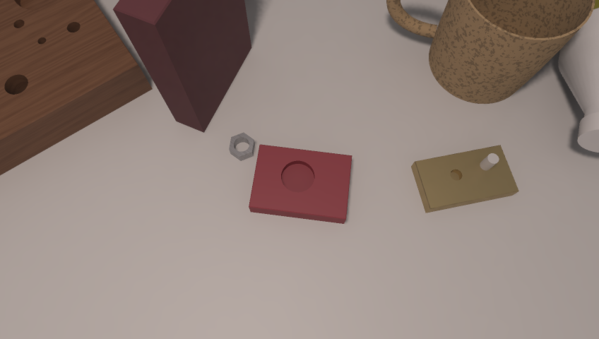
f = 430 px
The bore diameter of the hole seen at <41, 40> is 0.6 centimetres.
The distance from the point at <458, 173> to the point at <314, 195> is 10.0 centimetres.
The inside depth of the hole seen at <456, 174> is 0.5 centimetres.
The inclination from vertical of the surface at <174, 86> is 0 deg.
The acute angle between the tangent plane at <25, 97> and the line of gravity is 90 deg.
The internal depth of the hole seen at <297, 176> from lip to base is 0.6 centimetres.
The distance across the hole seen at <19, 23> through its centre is 0.7 centimetres.
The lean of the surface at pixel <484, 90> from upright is 3 deg.
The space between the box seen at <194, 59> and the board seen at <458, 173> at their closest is 14.4 centimetres.
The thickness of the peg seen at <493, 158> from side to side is 0.7 centimetres.
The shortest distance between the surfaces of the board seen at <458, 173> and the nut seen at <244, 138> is 11.1 centimetres.
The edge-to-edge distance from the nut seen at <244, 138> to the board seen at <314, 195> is 0.5 centimetres.
